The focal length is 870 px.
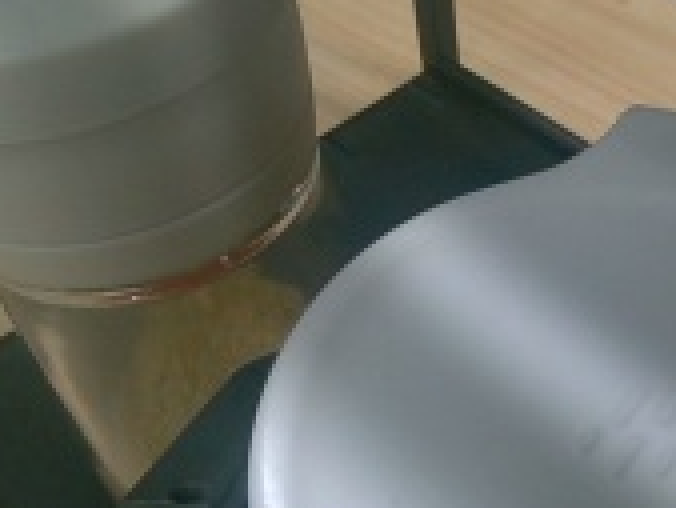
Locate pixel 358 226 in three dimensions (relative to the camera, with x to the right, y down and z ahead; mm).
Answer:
(8, -9, 298)

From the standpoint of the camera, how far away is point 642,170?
94 mm

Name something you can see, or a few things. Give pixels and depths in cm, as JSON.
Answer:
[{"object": "grey lid", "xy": [638, 506], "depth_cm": 6.7}]

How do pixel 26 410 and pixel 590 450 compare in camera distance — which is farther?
pixel 26 410

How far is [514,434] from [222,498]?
0.025 meters

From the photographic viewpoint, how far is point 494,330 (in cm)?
8.1

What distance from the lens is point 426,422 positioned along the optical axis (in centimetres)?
7.6

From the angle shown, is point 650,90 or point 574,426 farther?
point 650,90

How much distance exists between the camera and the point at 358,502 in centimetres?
7.1

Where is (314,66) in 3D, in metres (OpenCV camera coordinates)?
(-0.008, -0.080, 0.394)

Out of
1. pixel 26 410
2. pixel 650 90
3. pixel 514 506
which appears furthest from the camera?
pixel 650 90

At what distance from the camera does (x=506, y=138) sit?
1.042 feet

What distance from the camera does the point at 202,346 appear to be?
15.5 centimetres

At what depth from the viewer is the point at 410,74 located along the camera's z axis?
1.240ft

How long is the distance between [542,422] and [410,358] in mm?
14

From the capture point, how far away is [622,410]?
7.3 centimetres

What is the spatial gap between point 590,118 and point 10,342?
217 mm

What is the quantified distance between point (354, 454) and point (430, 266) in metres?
0.022
